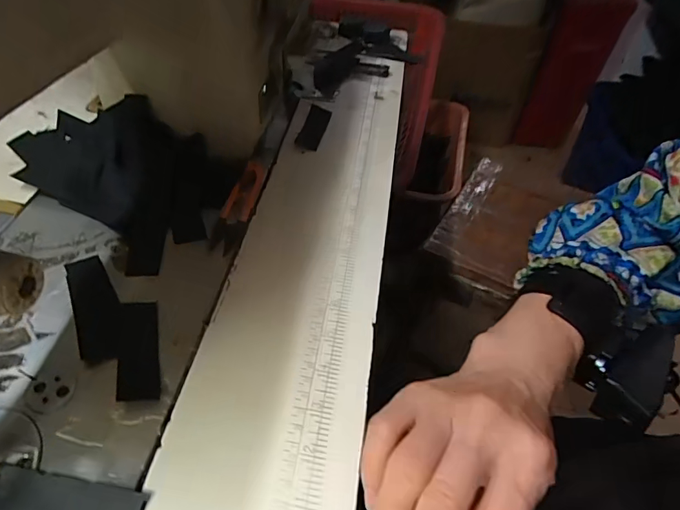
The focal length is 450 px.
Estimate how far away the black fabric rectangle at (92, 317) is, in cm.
29.6
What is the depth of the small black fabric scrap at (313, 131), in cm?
45.9
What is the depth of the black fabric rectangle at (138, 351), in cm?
27.9
